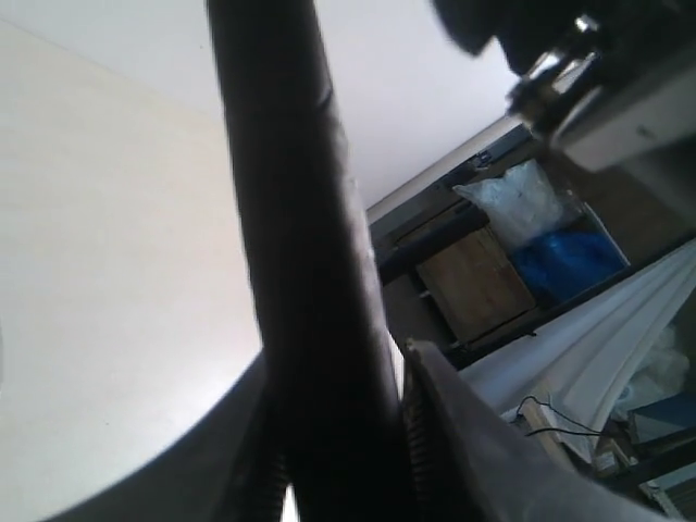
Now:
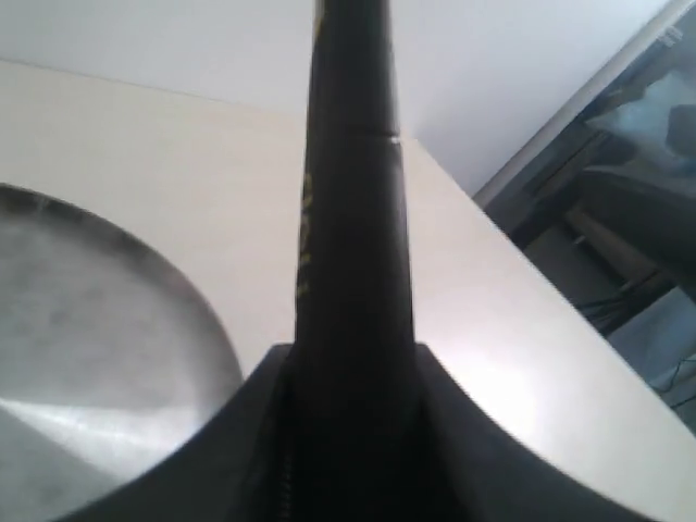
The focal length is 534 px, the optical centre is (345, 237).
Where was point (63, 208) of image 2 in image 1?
out of view
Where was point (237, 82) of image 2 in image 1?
[106, 40]
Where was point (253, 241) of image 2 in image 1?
[76, 213]
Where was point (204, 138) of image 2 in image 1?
[49, 88]
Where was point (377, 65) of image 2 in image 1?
moved
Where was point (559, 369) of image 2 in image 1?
hidden
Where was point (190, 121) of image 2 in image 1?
[37, 65]
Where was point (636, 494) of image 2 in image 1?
out of view
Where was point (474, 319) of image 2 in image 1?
hidden
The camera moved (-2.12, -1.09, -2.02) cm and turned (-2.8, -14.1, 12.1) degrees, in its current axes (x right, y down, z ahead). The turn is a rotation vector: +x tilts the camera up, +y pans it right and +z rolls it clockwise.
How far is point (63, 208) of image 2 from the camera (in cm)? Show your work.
In image 1: out of view, so can't triangulate
Depth ≈ 36.1 cm
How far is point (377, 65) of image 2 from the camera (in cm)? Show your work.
In image 1: it moved, so can't triangulate
Depth ≈ 11.7 cm
